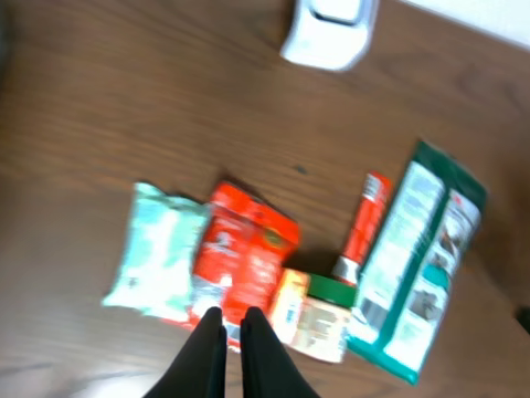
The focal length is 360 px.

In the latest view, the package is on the right.
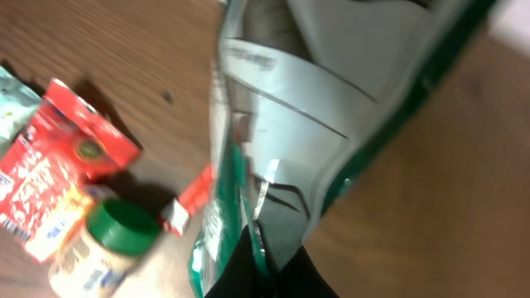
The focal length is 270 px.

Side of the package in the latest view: left.
